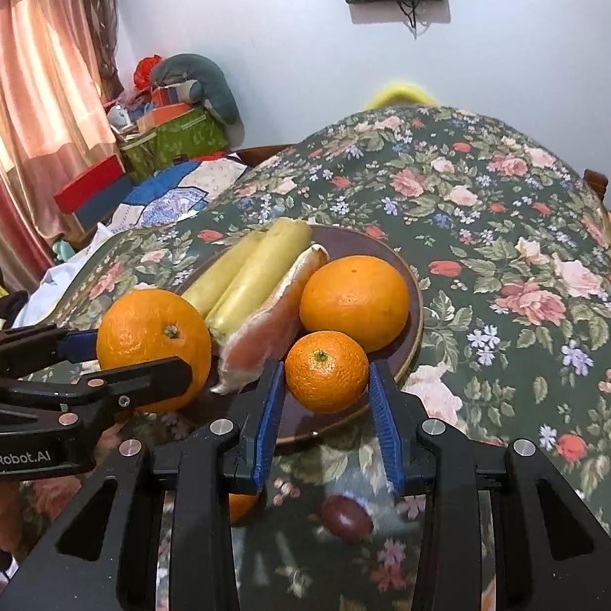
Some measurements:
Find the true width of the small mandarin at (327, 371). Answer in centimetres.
Roughly 3.1 centimetres
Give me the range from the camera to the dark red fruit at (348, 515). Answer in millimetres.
Roughly 110 millimetres
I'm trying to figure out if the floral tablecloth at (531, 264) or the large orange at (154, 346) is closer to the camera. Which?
The large orange
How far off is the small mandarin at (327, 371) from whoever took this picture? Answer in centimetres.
Roughly 10.7 centimetres
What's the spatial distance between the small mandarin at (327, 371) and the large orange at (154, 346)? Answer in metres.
Roughly 0.082 metres
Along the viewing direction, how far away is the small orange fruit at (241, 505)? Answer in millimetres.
Roughly 112 millimetres
